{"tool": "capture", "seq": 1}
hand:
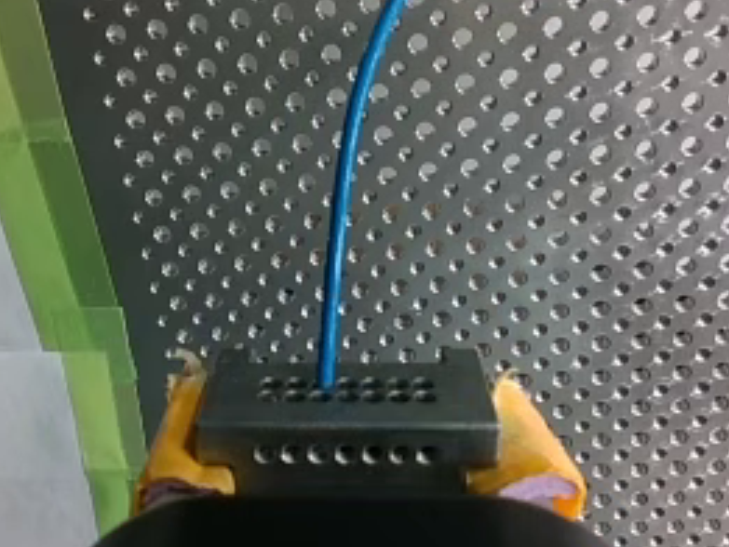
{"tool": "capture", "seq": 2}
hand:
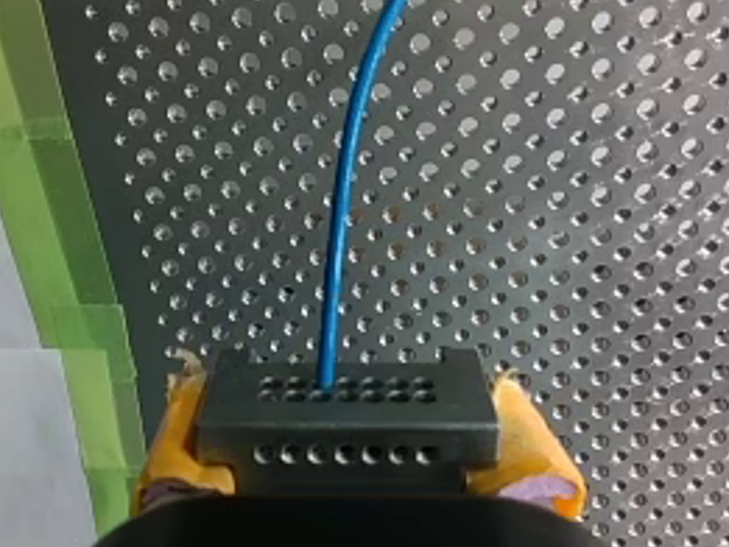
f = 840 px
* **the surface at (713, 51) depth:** 38.1 centimeters
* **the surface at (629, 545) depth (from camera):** 49.1 centimeters
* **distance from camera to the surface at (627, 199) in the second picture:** 41.0 centimeters
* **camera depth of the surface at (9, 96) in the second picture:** 41.1 centimeters
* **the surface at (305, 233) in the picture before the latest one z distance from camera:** 42.8 centimeters
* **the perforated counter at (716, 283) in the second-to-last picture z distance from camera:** 42.4 centimeters
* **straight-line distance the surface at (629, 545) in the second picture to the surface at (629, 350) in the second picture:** 12.9 centimeters
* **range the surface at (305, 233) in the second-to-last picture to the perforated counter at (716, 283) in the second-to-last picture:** 20.5 centimeters
